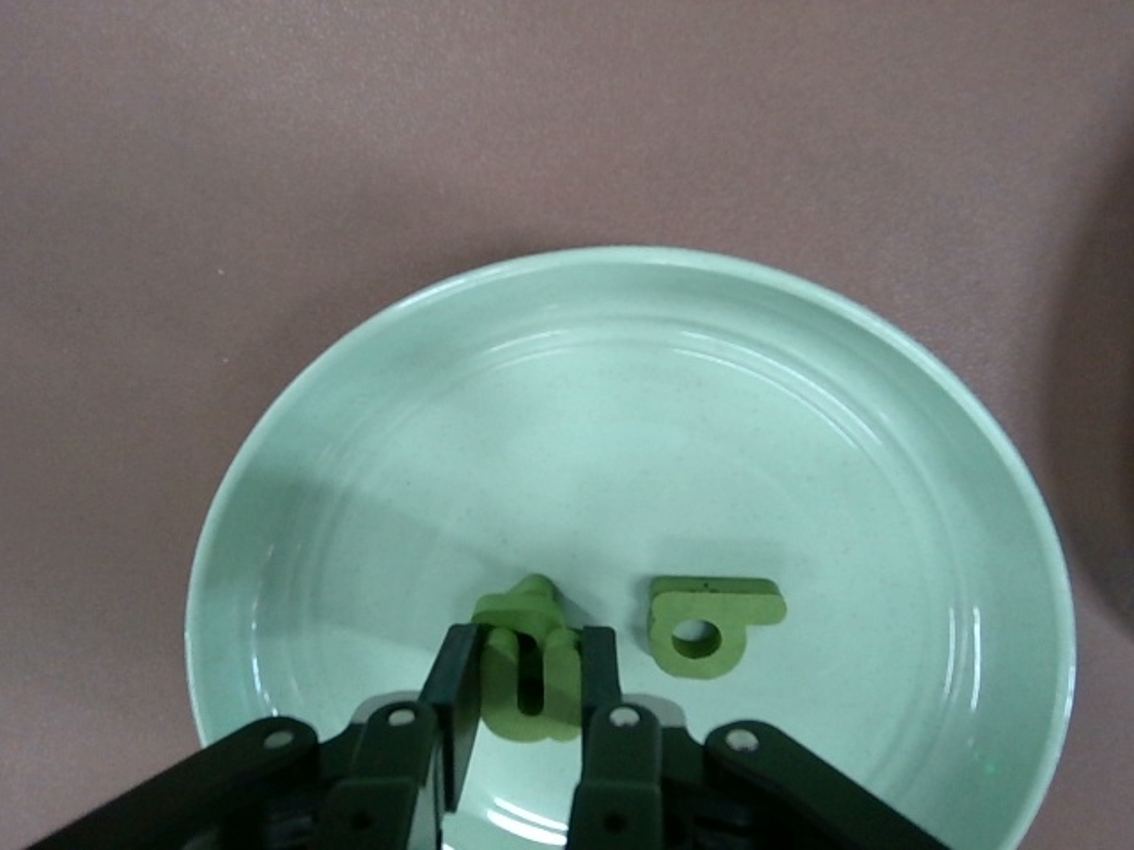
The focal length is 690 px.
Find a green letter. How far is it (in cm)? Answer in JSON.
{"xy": [525, 659], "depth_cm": 15.1}
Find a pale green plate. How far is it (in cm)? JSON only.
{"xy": [587, 356], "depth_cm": 15.7}
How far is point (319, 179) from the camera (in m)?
0.156
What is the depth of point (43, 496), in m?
0.177
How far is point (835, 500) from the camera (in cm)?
16.3
